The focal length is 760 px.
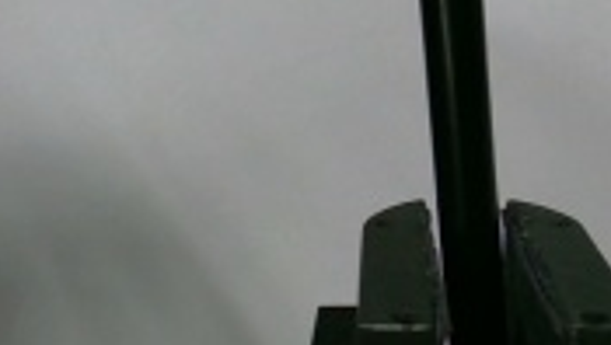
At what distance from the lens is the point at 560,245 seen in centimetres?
7.9

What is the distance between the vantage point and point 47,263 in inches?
9.27

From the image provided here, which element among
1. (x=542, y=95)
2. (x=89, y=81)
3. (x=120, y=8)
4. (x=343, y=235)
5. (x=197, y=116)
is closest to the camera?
(x=343, y=235)

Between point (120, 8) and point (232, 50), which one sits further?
point (120, 8)

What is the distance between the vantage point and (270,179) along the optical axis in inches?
9.66

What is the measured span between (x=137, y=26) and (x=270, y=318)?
6.39 inches

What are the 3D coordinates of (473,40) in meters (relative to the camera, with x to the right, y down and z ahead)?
(0.018, -0.014, 0.079)

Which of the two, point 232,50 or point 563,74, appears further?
point 232,50

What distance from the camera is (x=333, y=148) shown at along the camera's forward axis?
0.825 feet

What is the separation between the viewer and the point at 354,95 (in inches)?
10.61

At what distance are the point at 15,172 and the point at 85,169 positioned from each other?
24mm

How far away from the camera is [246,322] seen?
8.17 inches

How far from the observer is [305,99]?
0.27m

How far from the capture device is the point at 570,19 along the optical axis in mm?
282

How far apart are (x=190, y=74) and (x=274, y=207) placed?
0.08 meters

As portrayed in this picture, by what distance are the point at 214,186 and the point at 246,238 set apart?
2.6 cm

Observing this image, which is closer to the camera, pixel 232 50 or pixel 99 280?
pixel 99 280

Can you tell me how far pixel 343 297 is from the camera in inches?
8.18

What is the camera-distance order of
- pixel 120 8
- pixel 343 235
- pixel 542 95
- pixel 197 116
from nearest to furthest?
pixel 343 235 → pixel 542 95 → pixel 197 116 → pixel 120 8

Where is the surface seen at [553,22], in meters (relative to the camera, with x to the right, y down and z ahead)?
(0.094, -0.057, 0.282)

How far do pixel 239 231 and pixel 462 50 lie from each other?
0.16 meters

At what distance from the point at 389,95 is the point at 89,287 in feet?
0.38

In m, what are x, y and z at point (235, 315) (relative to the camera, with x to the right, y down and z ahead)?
(-0.019, 0.039, 0.209)
